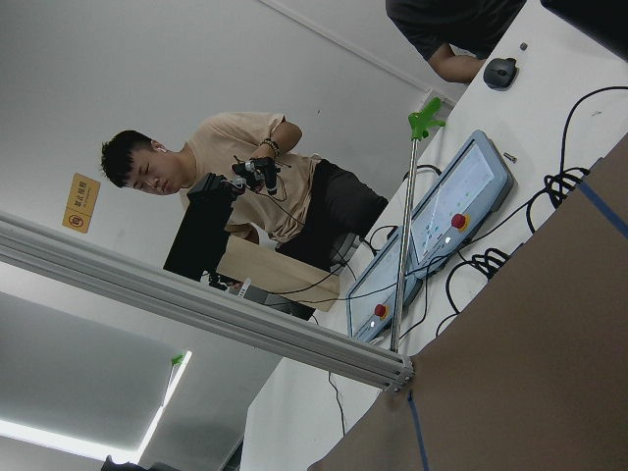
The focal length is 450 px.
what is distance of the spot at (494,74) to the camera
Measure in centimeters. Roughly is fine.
103 cm.
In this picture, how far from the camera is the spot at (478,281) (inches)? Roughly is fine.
The depth is 33 in.
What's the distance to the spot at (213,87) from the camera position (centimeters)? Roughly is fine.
239 cm.
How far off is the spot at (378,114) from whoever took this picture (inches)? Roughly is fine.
Approximately 97 in.
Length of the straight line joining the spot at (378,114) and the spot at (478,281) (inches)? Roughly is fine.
Roughly 70 in in a straight line.
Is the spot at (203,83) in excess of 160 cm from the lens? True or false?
true
